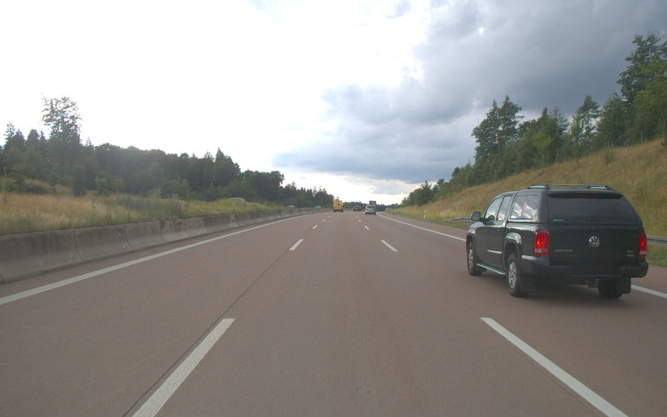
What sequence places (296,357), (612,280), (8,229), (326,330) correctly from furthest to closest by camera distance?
1. (8,229)
2. (612,280)
3. (326,330)
4. (296,357)

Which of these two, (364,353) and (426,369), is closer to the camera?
(426,369)

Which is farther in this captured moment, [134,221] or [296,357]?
[134,221]

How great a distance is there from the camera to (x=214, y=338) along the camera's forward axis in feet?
22.2

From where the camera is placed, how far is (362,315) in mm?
8289

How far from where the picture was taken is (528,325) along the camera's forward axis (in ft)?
25.3

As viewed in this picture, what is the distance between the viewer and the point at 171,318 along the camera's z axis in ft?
26.1

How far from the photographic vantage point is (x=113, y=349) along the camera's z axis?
6.24 meters

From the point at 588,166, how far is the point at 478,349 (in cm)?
4518

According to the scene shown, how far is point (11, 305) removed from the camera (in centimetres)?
880

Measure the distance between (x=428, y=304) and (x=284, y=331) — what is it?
2.94m

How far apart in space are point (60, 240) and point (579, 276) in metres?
11.0

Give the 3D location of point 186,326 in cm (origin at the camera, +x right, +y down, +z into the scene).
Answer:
(-182, 139, 742)

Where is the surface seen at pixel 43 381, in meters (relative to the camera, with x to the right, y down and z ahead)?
(-2.46, 1.40, 5.13)

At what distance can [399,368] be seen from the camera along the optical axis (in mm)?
5602

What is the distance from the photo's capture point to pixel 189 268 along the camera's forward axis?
543 inches

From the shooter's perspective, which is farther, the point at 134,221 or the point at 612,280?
the point at 134,221

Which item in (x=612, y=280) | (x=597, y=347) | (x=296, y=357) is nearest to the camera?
(x=296, y=357)

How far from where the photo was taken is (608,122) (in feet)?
221

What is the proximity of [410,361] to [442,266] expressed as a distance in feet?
30.5

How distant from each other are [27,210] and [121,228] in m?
3.37

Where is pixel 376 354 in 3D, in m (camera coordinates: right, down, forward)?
(0.45, 1.42, 6.10)

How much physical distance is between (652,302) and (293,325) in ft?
17.6
